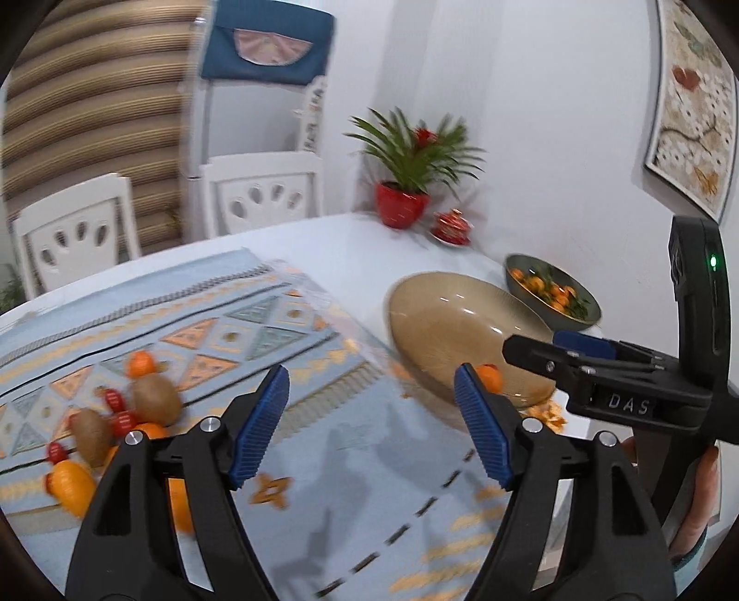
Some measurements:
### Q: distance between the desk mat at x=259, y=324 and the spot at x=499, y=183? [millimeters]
683 millimeters.

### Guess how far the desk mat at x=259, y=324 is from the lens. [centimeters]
36.2 centimeters.

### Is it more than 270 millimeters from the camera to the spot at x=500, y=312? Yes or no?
Yes.

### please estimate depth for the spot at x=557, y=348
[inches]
5.0 inches.

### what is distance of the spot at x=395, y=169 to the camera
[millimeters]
700 millimeters.

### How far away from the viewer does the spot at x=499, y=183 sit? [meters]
0.676 meters.

